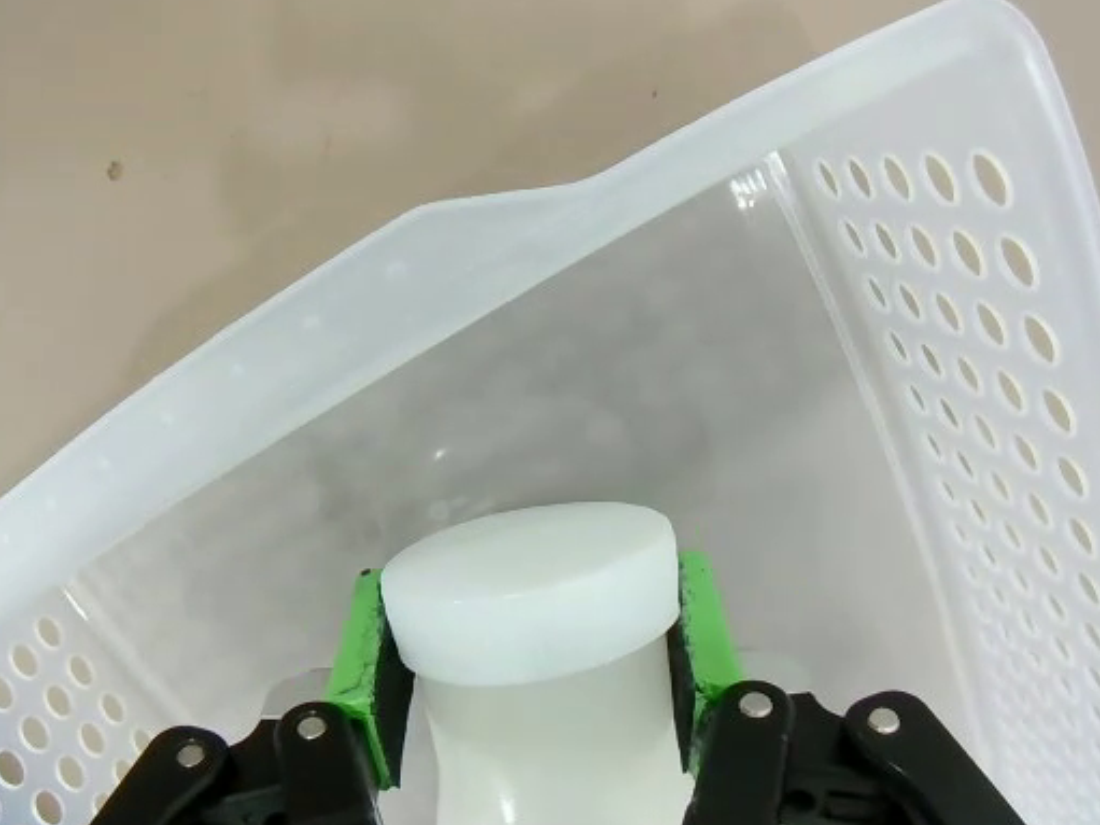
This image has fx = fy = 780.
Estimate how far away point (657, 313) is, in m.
0.150
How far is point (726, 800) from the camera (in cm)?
8.2
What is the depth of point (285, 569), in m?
0.165
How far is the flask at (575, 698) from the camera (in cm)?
13.7
